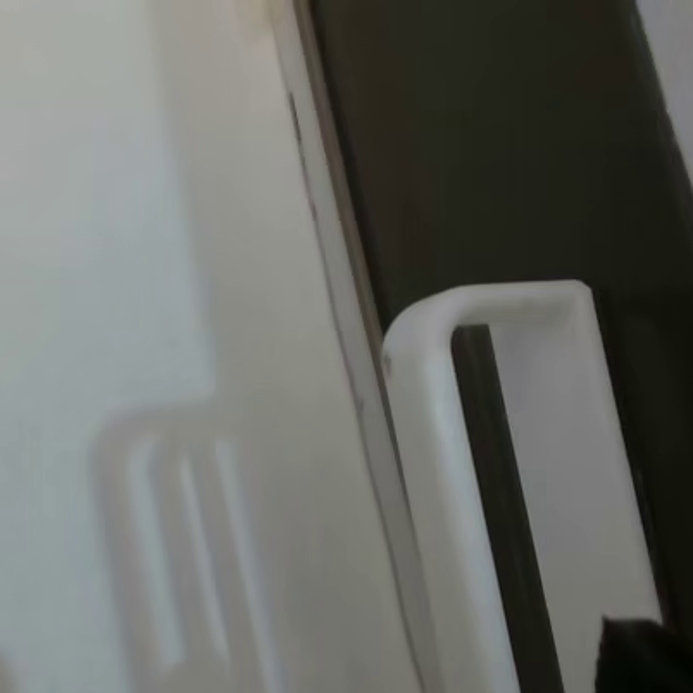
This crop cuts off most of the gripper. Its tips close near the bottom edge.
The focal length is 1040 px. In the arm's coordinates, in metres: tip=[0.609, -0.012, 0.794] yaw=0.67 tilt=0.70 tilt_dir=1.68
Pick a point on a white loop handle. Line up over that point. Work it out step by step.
White loop handle: pixel (419, 500)
Going straight down, the gripper lands at: (92, 666)
Gap right in the image ~ 0.027 m
Gap up in the image ~ 0.023 m
Image right, in the arm's axes = (cos(yaw), sin(yaw)) = (cos(0.67), sin(0.67)) = (0.784, 0.621)
Image up, in the arm's axes = (-sin(yaw), cos(yaw)) = (-0.621, 0.784)
Move = gap right * image right + gap up * image up = 0.027 * (0.784, 0.621) + 0.023 * (-0.621, 0.784) = (0.007, 0.035) m
Goal = tip + move = (0.609, -0.012) + (0.007, 0.035) = (0.616, 0.023) m
Distance to move = sqrt(0.007**2 + 0.035**2) = 0.036 m
Lined up to begin with (within 0.02 m)? 0.036 >= 0.02, so no
